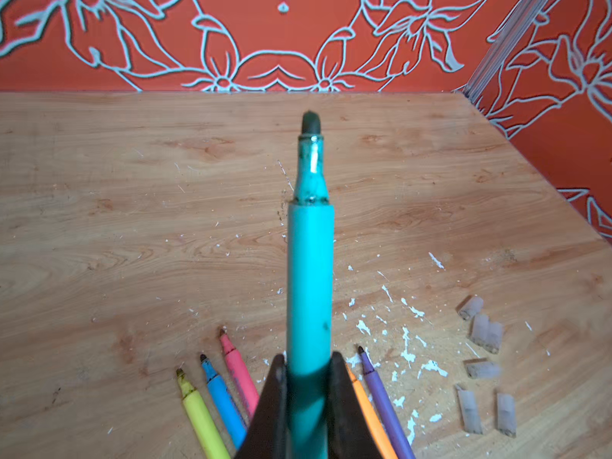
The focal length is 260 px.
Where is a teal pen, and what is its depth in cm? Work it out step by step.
Location: (310, 209)
Opposite edges: (287, 284), (332, 285)
Size in pixels = √((332 − 287)² + (285 − 284)²) = 45 px
Physical size ≈ 1.4 cm
Distance = focal length × physical size / size in pixels = 260 × 1.4 / 45 = 8.1 cm
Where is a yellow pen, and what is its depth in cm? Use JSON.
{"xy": [206, 431], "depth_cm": 22.6}
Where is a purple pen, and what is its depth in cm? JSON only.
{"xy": [389, 427], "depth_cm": 25.3}
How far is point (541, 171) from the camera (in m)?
0.631
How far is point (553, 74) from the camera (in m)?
0.584
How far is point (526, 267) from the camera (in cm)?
40.9
